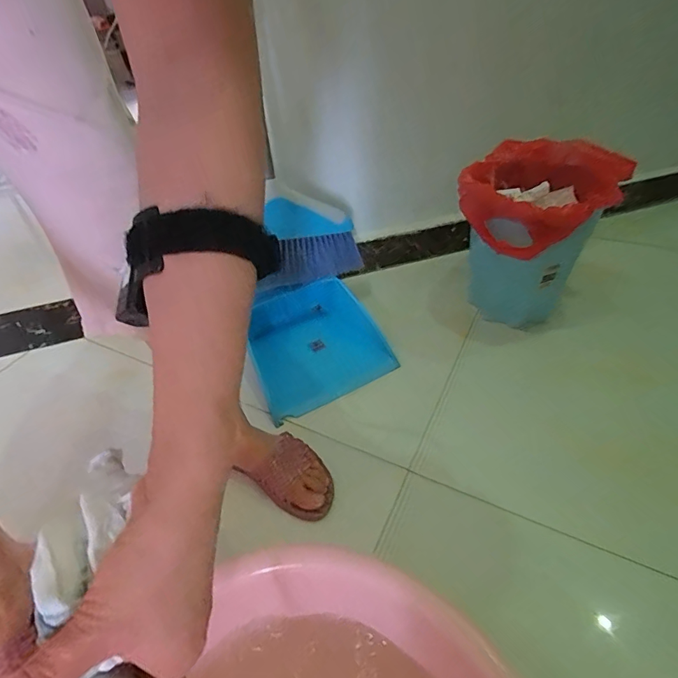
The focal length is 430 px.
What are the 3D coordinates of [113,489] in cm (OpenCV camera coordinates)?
(-11.9, 7.9, 22.9)

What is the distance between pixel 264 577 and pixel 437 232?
83.4cm

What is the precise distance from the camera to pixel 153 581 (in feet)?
0.62

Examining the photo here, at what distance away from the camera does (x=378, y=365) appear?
0.79m

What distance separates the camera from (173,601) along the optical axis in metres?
0.19

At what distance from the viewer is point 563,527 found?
21.92 inches

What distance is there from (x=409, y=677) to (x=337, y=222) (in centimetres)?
69.2

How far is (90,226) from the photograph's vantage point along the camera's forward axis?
37.4 centimetres

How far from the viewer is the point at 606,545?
0.53 metres

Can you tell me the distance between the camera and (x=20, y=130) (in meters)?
0.33

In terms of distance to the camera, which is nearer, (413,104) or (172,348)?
(172,348)

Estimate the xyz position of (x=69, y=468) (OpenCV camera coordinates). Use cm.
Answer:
(-46.0, 22.2, 73.8)

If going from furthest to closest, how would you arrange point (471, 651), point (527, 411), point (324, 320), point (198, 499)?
point (324, 320) → point (527, 411) → point (471, 651) → point (198, 499)

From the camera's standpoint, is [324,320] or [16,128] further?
[324,320]

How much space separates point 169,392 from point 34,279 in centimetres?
187.2

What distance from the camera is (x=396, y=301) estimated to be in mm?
920

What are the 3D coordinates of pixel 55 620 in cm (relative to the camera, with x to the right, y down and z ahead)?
(-12.1, 12.0, 18.4)

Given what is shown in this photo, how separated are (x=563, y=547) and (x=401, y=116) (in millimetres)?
763

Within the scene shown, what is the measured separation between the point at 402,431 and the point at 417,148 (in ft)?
1.79

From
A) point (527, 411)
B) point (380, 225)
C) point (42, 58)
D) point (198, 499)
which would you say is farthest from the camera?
point (380, 225)

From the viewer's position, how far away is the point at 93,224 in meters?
0.37

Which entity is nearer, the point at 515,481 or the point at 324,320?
the point at 515,481

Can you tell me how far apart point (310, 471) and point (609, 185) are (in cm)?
63.6
